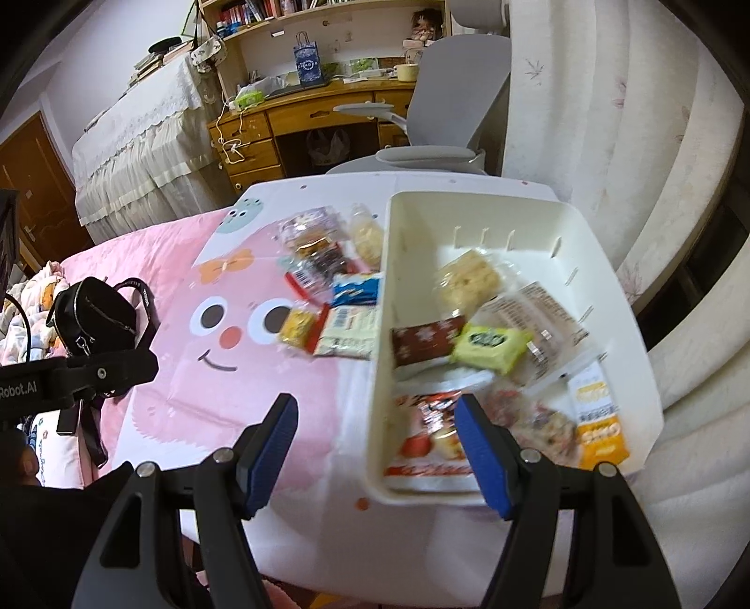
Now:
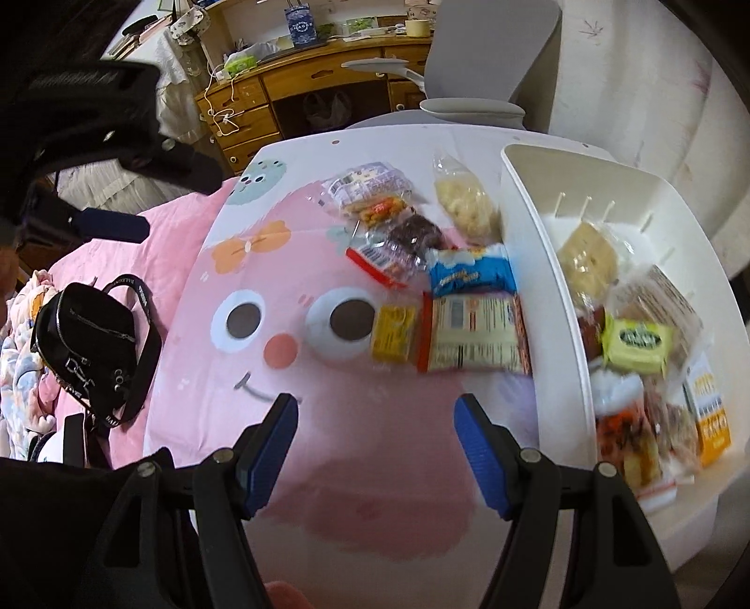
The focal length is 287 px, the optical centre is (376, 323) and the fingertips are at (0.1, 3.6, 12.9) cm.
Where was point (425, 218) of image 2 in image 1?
[342, 251]
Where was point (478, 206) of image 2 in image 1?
[373, 243]
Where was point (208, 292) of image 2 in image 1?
[193, 296]
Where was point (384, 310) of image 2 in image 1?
[293, 313]
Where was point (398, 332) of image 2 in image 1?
[297, 327]
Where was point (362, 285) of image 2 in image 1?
[289, 297]
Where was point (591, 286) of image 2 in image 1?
[459, 300]
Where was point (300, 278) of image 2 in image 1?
[252, 290]
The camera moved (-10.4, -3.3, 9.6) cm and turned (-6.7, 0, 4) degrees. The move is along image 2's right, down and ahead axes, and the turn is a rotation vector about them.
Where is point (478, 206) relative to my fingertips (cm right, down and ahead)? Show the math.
Match in image 1: (373, 243)
Lens distortion: too large to triangulate
Depth ≈ 22.4 cm
Right of the camera ≈ 8.9 cm
Down from the camera ≈ -10.2 cm
Offset = (right, down, depth) - fingertips = (8.9, -10.2, 22.4) - (0.1, 3.6, 12.9) = (8.8, -13.8, 9.5) cm
Would closing now pinch that exact spot? no
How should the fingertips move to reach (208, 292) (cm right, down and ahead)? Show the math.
Match in image 1: (193, 296)
Lens distortion: too large to triangulate
Depth ≈ 29.1 cm
Right of the camera ≈ -19.5 cm
Down from the camera ≈ -3.5 cm
Offset = (right, down, depth) - fingertips = (-19.5, -3.5, 29.1) - (0.1, 3.6, 12.9) = (-19.6, -7.1, 16.2) cm
Would closing now pinch that exact spot? no
